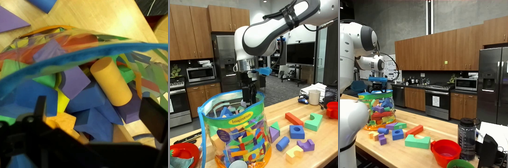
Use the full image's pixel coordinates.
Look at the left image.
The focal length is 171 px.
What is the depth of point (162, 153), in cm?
7.8
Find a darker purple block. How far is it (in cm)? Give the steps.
Location: (130, 114)
Edge pixels: (122, 118), (138, 96)
Size in the image = √((138 - 122)² + (118 - 96)²) = 27 px
Actual size ≈ 4.8 cm
Distance = focal length × actual size / size in the image = 171 × 4.8 / 27 = 30.4 cm
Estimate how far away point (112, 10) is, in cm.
37.8
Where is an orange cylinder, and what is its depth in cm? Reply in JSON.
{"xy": [111, 81], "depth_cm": 25.6}
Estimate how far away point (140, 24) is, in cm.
39.5
